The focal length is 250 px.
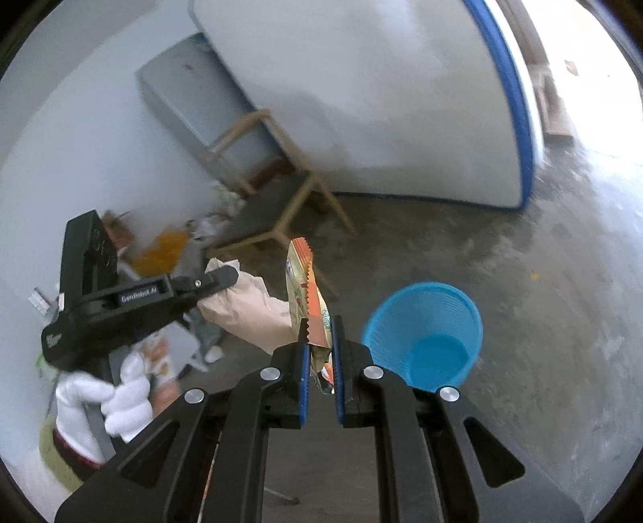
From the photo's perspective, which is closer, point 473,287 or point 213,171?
point 473,287

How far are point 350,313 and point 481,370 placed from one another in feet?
1.63

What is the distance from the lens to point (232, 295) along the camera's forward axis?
0.20 meters

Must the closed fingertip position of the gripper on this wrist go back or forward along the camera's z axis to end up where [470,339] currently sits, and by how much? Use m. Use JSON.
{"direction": "forward", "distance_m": 0.312}

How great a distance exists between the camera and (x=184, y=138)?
1572 mm

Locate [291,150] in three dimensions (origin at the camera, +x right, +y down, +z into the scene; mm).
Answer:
(-101, -434, 853)

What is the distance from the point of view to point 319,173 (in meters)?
1.50

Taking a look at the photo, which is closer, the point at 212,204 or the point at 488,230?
the point at 488,230

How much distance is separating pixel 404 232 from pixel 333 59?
0.78 metres

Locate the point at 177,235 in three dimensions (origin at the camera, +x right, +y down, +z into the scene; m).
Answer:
(-1.127, -0.249, 1.742)

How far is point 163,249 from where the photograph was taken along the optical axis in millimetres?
1664

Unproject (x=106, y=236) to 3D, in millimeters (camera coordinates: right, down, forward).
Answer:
(-212, -30, 178)

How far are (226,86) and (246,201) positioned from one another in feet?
3.53

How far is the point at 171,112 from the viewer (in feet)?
4.08

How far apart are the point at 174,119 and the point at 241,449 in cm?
198.6

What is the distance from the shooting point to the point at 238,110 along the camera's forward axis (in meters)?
1.45

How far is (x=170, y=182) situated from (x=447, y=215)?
2.14 m

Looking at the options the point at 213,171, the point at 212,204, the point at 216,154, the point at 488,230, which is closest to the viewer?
the point at 488,230

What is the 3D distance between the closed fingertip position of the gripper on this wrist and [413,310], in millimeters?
479

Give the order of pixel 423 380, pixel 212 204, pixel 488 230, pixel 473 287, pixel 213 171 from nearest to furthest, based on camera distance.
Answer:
pixel 423 380, pixel 473 287, pixel 488 230, pixel 213 171, pixel 212 204

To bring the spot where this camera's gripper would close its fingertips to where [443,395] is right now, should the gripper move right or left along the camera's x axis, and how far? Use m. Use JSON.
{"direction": "right", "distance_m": 0.039}

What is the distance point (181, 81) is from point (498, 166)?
1.89 m

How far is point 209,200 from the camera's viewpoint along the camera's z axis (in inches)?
81.52

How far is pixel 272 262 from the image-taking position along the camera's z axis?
1474mm

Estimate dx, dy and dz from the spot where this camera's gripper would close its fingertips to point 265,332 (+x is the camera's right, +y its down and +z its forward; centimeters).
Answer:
(-4.6, 1.9, 7.1)

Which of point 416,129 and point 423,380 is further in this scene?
point 416,129

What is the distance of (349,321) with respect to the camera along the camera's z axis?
2.791ft
